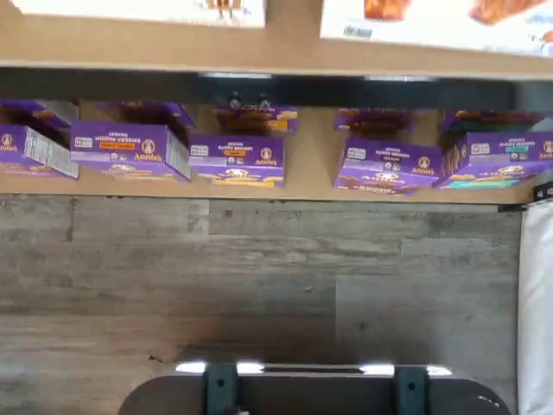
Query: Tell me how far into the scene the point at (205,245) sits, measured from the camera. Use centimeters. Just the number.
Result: 100.5
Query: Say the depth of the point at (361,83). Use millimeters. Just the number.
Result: 318
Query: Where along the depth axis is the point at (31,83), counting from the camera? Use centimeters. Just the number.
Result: 33.1
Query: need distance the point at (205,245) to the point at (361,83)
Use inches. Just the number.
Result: 28.7
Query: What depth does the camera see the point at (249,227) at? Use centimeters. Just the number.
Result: 100.8
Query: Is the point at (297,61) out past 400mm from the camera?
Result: no
